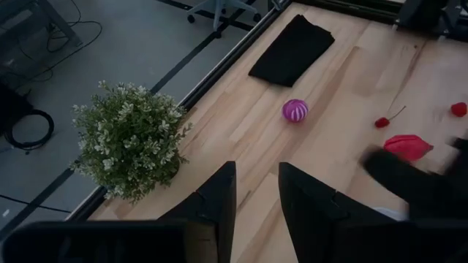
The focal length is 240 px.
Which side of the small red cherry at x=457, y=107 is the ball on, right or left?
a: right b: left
b: left
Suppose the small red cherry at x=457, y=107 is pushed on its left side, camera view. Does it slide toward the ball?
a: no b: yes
a: no
